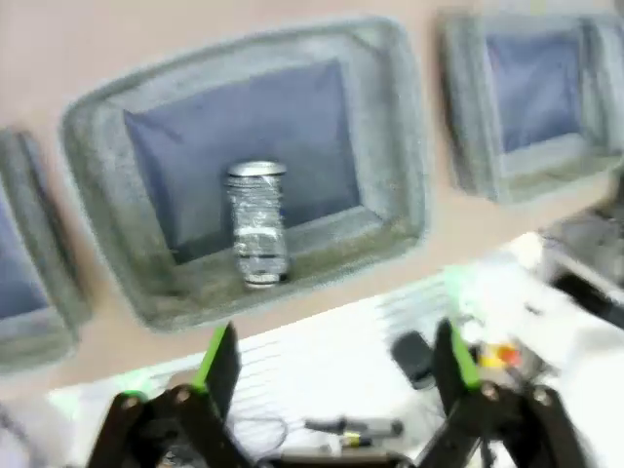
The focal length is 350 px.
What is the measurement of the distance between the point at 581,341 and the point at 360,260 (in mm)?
400

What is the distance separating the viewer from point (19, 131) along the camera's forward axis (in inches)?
9.80

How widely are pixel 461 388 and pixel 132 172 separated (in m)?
0.313

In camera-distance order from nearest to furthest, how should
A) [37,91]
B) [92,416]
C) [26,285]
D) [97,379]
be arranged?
1. [37,91]
2. [26,285]
3. [97,379]
4. [92,416]

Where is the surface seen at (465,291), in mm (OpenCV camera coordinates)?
(297, 103, 656)

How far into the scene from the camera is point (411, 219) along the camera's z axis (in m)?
0.338

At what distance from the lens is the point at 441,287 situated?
0.652 metres

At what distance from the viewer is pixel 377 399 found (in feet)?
2.433

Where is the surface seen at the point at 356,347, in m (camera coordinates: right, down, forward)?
(0.077, 0.208, 0.656)

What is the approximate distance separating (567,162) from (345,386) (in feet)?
1.927

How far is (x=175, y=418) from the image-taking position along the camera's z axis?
0.298 feet

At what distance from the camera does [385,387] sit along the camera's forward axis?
0.736 metres

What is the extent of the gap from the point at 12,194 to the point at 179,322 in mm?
191

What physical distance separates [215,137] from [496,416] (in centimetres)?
30.4

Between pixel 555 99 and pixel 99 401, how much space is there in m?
0.877

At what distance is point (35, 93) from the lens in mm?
243

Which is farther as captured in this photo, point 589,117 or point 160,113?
point 589,117

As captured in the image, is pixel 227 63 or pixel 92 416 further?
pixel 92 416

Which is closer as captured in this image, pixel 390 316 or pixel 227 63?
pixel 227 63

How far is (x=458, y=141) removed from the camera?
0.359 metres

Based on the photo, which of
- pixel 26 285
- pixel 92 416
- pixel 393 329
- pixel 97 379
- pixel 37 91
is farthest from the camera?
pixel 393 329

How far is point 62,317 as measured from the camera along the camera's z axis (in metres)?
0.258

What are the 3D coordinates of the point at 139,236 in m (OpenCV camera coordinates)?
(-0.172, -0.003, 0.316)
